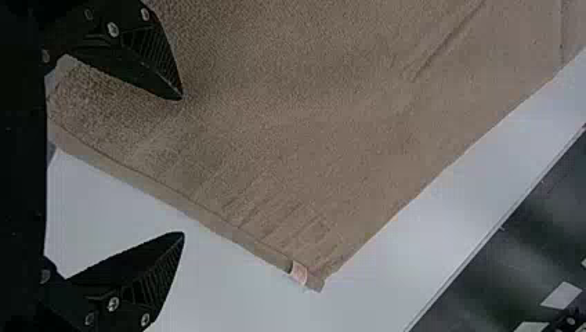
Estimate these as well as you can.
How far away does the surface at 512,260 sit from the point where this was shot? 10.8 feet
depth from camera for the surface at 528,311 16.3 feet
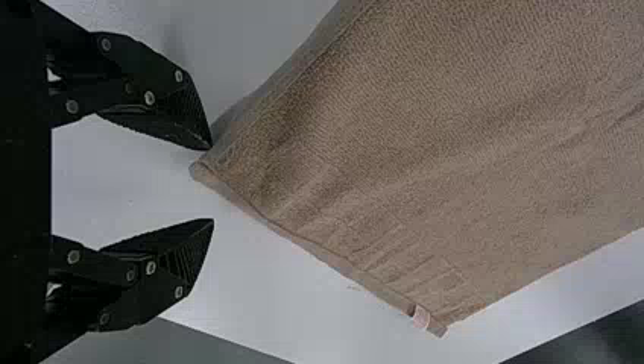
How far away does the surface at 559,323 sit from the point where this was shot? 1.4 feet
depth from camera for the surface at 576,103 0.8 feet
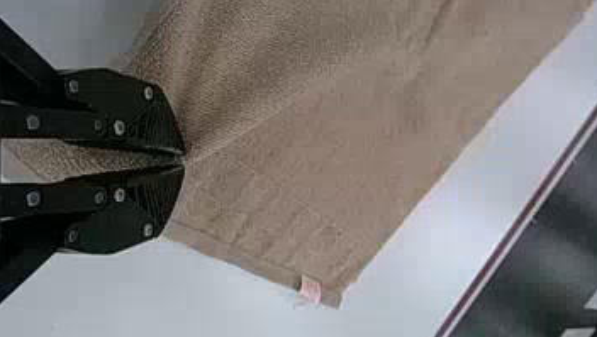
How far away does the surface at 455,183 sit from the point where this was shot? 1.4 feet
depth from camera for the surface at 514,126 1.4 feet
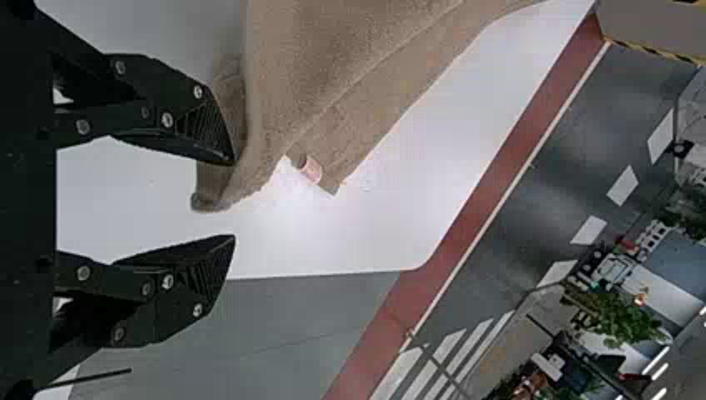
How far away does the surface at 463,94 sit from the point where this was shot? 1.6 feet
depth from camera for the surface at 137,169 0.9 feet
